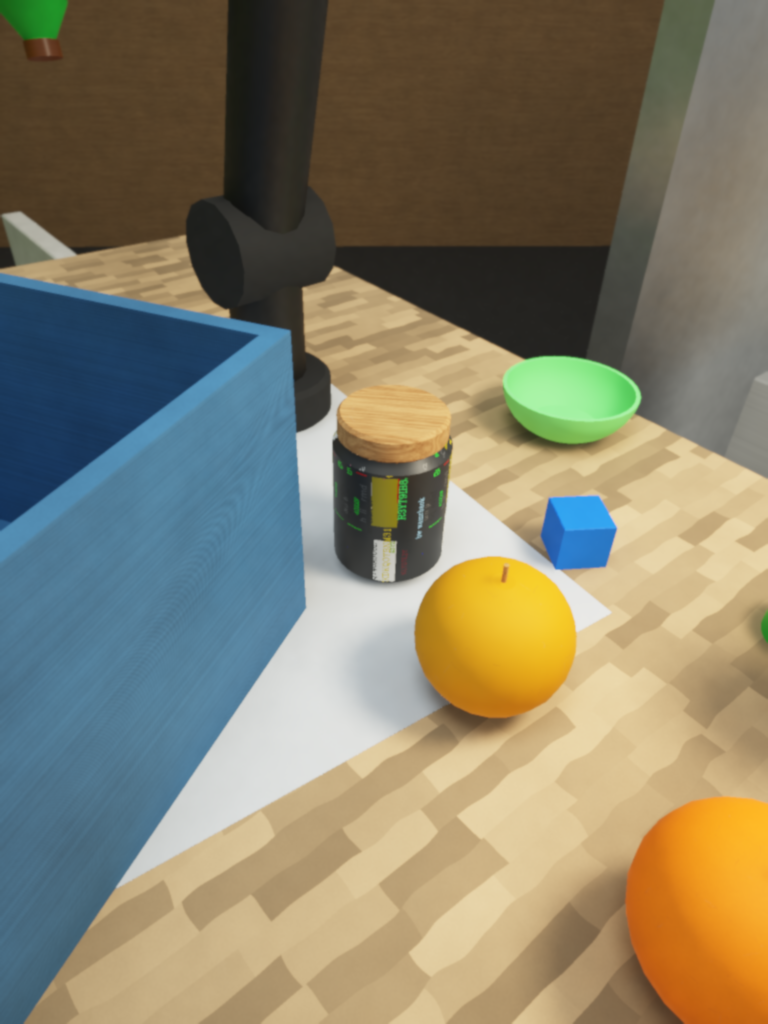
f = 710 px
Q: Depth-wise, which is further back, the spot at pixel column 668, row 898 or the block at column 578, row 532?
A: The block at column 578, row 532.
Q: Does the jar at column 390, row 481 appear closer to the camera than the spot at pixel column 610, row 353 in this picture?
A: Yes.
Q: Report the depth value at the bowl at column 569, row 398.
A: 23.6 inches.
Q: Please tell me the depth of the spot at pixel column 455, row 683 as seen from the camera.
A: 12.7 inches.
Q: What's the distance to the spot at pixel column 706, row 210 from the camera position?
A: 39.0 inches.
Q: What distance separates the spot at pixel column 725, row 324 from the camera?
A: 47.6 inches.
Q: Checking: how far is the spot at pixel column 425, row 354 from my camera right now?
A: 26.7 inches.
